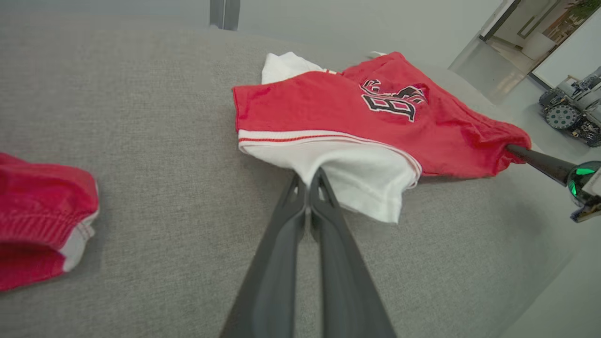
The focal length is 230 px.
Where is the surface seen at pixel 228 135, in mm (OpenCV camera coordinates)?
(-66, -25, 212)

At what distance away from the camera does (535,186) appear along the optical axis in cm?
37.1

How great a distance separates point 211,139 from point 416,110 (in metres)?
0.262

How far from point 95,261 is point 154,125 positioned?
0.364ft

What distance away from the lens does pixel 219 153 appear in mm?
198

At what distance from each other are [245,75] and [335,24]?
22.51 inches

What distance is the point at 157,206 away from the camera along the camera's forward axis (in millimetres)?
158

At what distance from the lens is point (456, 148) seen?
0.312 m

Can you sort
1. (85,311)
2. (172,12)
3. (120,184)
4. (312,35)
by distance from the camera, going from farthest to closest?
(312,35) > (172,12) > (120,184) > (85,311)

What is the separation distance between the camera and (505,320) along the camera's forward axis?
214 mm

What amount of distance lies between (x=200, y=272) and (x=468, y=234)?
0.889 ft

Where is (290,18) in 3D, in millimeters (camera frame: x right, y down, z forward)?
(-29, -418, 654)

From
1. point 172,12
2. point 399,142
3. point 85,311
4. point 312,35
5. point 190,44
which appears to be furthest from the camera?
point 312,35

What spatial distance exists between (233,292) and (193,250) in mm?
38

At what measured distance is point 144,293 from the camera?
130 millimetres

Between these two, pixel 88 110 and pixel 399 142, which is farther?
pixel 399 142

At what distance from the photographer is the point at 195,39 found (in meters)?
0.301

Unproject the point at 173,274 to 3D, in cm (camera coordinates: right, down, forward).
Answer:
(-7.9, 7.0, 14.0)

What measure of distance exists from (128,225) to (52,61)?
19.3 cm

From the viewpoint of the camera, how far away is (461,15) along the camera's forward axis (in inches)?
32.91

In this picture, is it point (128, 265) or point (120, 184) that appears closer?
point (128, 265)

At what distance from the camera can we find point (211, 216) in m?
0.166

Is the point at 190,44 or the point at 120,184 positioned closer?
the point at 120,184
